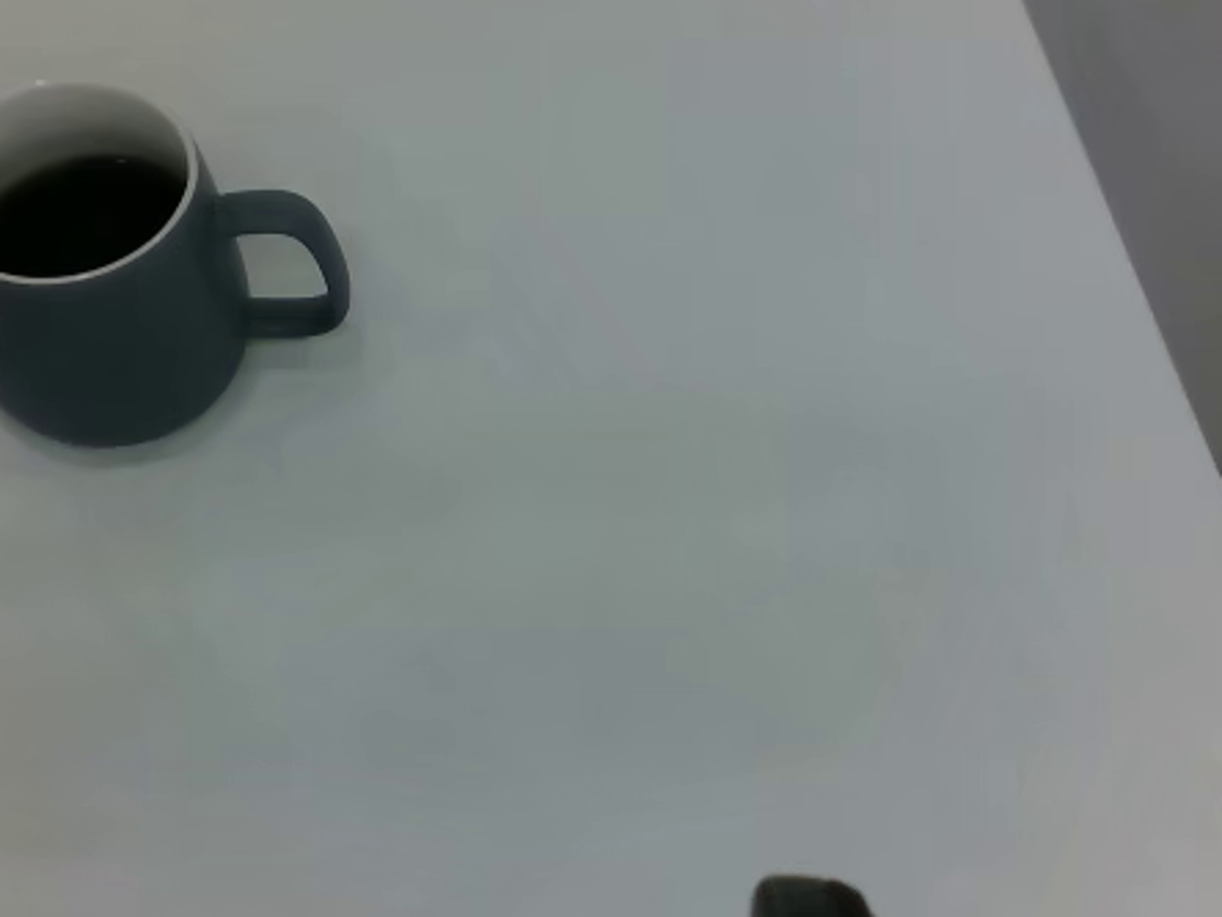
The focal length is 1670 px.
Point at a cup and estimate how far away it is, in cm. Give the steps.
Position in the image: (108, 329)
Edges: (17, 95), (216, 399)
Size in the image = sqrt((216 - 17)**2 + (399 - 95)**2) = 363 px
Actual size ~ 11.7 cm
Distance = focal length * actual size / size in the image = 1670 * 11.7 / 363 = 53.8 cm
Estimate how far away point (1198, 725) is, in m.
0.520
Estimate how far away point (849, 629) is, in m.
0.532
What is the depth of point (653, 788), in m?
0.502
